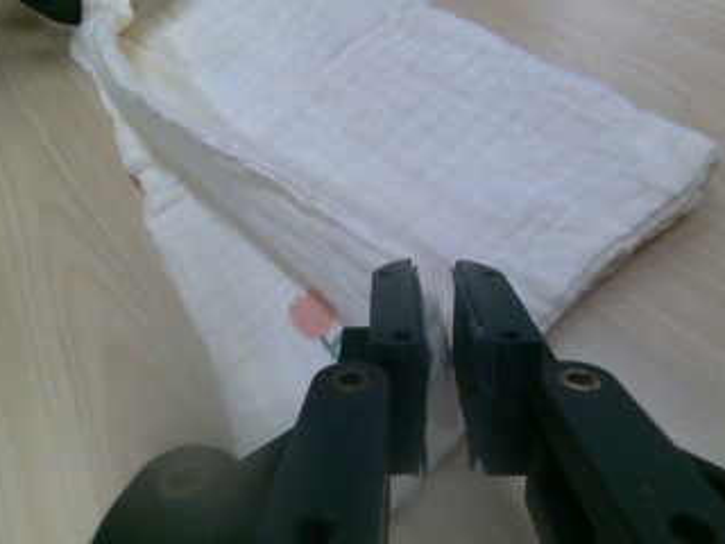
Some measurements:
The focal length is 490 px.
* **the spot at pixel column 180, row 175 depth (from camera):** 19.1 centimeters
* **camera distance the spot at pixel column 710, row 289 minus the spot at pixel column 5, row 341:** -5.3 centimeters
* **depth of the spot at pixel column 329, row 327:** 12.8 centimeters
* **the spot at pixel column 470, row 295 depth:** 8.8 centimeters
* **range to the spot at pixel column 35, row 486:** 14.0 centimeters
